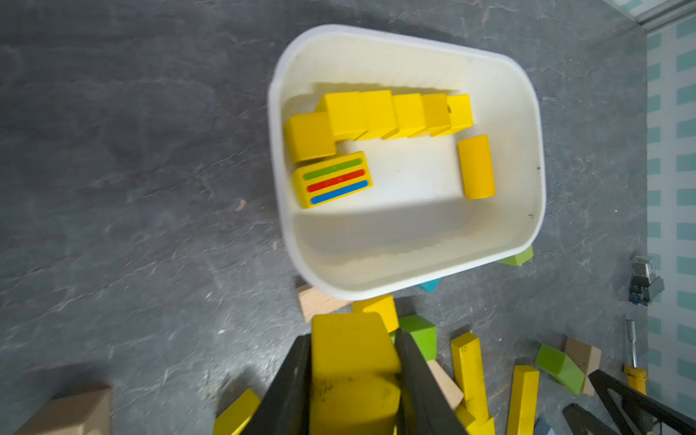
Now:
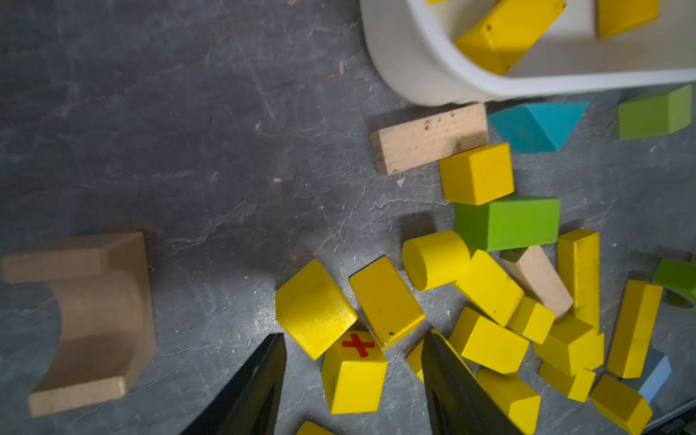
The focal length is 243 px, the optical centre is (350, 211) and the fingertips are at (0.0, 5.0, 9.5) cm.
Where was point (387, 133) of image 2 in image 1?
[305, 294]
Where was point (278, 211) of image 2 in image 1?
[221, 355]
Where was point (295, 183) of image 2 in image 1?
[235, 332]
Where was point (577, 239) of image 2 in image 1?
[462, 345]
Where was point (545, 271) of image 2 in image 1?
[437, 374]
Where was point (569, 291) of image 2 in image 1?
[459, 388]
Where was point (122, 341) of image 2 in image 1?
out of view
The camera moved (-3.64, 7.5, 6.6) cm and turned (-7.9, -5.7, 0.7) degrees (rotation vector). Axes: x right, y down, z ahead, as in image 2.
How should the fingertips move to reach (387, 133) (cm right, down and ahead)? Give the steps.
Same point in image 1: (305, 294)
Lens distortion: small, but non-square pixels can throw off triangulation
Depth ≈ 13.6 cm
Right of the camera ≈ 2.1 cm
Down from the camera ≈ -4.1 cm
From the fingertips = (right, down, depth) - fingertips = (2.1, -4.1, 13.6) - (0.0, 5.0, 9.5) = (2.1, -9.1, 4.1) cm
If I closed now, would that point be between the fingertips? no
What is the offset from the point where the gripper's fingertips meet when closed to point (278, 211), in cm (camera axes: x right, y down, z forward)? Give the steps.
Same point in image 1: (221, 355)
Lens distortion: small, but non-square pixels can throw off triangulation
Depth ≈ 13.5 cm
Right of the camera = (x - centre x) · depth / focal length = (278 - 350) · 13.5 / 243 = -4.0 cm
Down from the camera = (y - centre y) · depth / focal length = (211 - 211) · 13.5 / 243 = 0.0 cm
From the fingertips = (right, down, depth) - fingertips = (-4.0, 0.0, 13.5) - (0.0, 5.0, 9.5) = (-4.0, -5.0, 4.0) cm
If I closed now, would that point be between the fingertips? no
